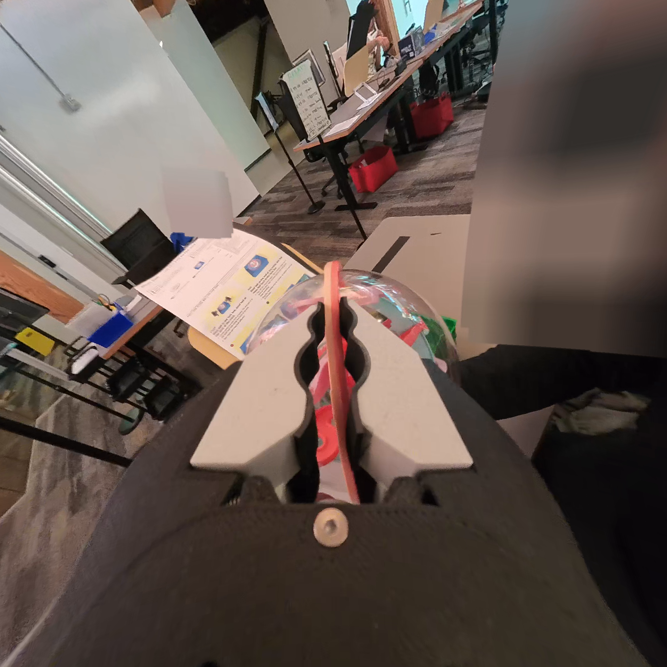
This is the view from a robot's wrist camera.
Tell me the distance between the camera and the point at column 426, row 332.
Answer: ~18 cm
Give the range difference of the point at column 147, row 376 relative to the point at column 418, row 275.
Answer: ~106 cm
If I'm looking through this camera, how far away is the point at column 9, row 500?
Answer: ~233 cm
